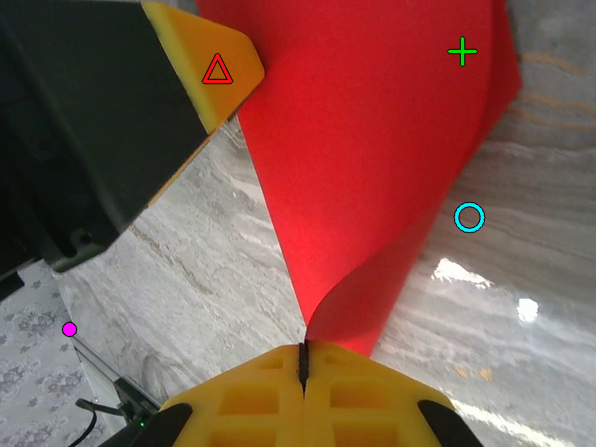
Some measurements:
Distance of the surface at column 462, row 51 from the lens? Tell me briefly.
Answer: Around 8.2 cm.
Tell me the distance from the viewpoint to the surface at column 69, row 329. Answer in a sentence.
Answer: I'd estimate 56.9 cm.
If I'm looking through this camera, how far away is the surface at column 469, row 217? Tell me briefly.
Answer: About 9.7 cm.
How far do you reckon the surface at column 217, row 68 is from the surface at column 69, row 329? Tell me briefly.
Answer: Around 61.5 cm.
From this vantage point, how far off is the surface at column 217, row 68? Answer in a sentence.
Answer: It's 10.2 cm away.
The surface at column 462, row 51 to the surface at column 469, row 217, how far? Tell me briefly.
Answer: About 4.1 cm.
